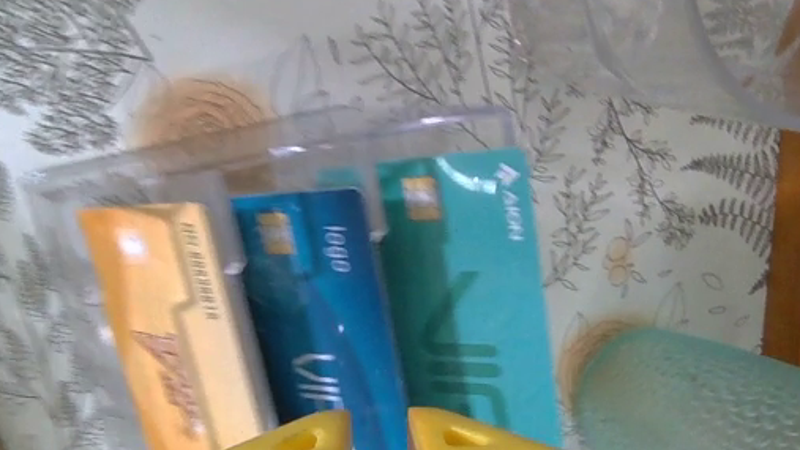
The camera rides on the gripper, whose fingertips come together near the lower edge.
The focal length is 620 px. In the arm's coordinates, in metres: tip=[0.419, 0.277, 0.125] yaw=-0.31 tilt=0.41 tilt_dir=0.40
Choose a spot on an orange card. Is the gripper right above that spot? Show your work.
Orange card: pixel (172, 330)
Spot straight below the gripper: (295, 301)
Gap right in the image ≈ -0.030 m
Gap up in the image ≈ -0.008 m
Image right, in the arm's axes = (cos(yaw), sin(yaw)) = (cos(-0.31), sin(-0.31)) = (0.952, -0.305)
Image up, in the arm's axes = (-sin(yaw), cos(yaw)) = (0.305, 0.952)
Move = gap right × image right + gap up × image up = -0.030 × (0.952, -0.305) + (-0.008) × (0.305, 0.952) = (-0.031, 0.002) m
New position = tip + move = (0.419, 0.277) + (-0.031, 0.002) = (0.388, 0.279) m
Distance to move = √((-0.031)² + 0.002²) = 0.031 m
Lined up (within 0.02 m)? 0.031 ≥ 0.02, so no
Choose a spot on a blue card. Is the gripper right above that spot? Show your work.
Blue card: pixel (314, 316)
Spot straight below the gripper: (295, 301)
Gap right in the image ≈ 0.004 m
Gap up in the image ≈ -0.004 m
Image right, in the arm's axes = (cos(yaw), sin(yaw)) = (cos(-0.31), sin(-0.31)) = (0.952, -0.305)
Image up, in the arm's axes = (-sin(yaw), cos(yaw)) = (0.305, 0.952)
Move = gap right × image right + gap up × image up = 0.004 × (0.952, -0.305) + (-0.004) × (0.305, 0.952) = (0.003, -0.005) m
New position = tip + move = (0.419, 0.277) + (0.003, -0.005) = (0.422, 0.272) m
Distance to move = √(0.003² + (-0.005)²) = 0.006 m
Lined up (within 0.02 m)? 0.006 < 0.02, so yes
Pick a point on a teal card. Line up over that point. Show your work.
Teal card: pixel (472, 300)
Spot straight below the gripper: (295, 301)
Gap right in the image ≈ 0.042 m
Gap up in the image ≈ 0.000 m
Image right, in the arm's axes = (cos(yaw), sin(yaw)) = (cos(-0.31), sin(-0.31)) = (0.952, -0.305)
Image up, in the arm's axes = (-sin(yaw), cos(yaw)) = (0.305, 0.952)
Move = gap right × image right + gap up × image up = 0.042 × (0.952, -0.305) + 0.000 × (0.305, 0.952) = (0.040, -0.013) m
New position = tip + move = (0.419, 0.277) + (0.040, -0.013) = (0.459, 0.264) m
Distance to move = √(0.040² + (-0.013)²) = 0.042 m
Already lined up (within 0.02 m)? 0.042 ≥ 0.02, so no
